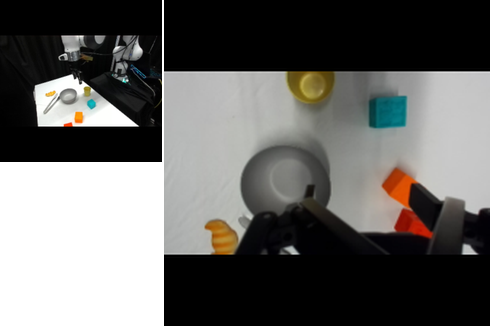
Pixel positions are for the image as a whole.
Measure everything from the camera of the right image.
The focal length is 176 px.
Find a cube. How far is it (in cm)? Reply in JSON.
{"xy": [387, 111], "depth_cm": 32.3}
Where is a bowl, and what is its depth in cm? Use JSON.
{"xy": [285, 181], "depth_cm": 39.9}
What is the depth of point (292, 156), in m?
0.384
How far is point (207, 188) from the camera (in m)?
0.402
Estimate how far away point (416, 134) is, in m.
0.384
